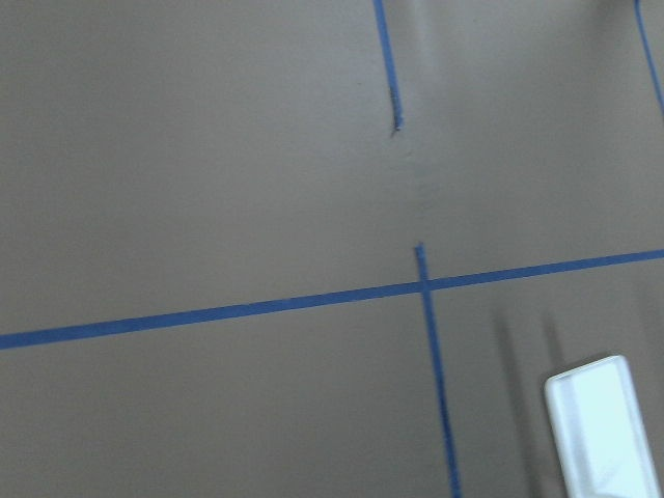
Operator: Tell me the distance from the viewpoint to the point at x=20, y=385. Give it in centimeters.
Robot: 32.8 centimeters.
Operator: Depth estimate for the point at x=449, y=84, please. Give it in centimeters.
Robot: 51.2 centimeters.
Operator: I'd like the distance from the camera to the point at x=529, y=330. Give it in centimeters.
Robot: 48.7 centimeters.
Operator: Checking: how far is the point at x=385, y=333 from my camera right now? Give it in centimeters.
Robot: 43.1 centimeters.
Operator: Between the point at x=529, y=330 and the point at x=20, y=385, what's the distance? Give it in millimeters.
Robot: 442 millimeters.
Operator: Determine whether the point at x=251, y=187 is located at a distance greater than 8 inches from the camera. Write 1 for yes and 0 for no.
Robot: 1
